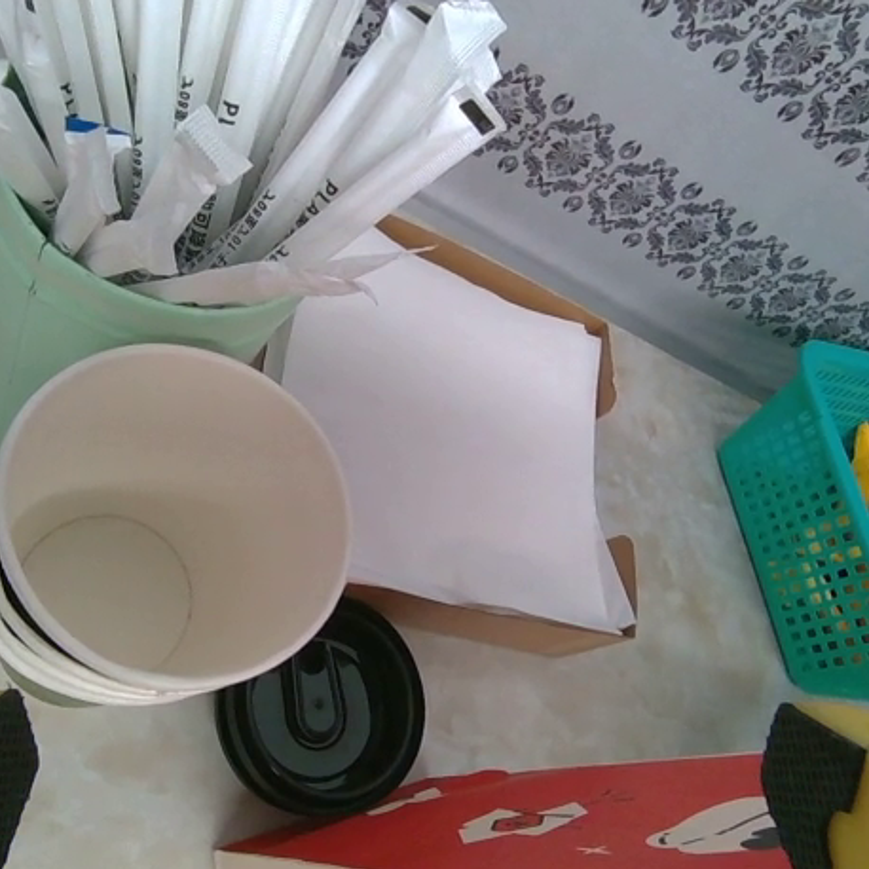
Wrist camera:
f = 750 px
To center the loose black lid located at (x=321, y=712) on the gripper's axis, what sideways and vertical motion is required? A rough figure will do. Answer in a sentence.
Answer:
To center the loose black lid located at (x=321, y=712) on the tool axis, the gripper moves 33 millimeters left and 166 millimeters down.
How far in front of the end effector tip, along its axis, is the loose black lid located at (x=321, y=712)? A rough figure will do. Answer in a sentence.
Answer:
Along where the gripper points, the separation between its tips and the loose black lid located at (x=321, y=712) is 172 millimeters.
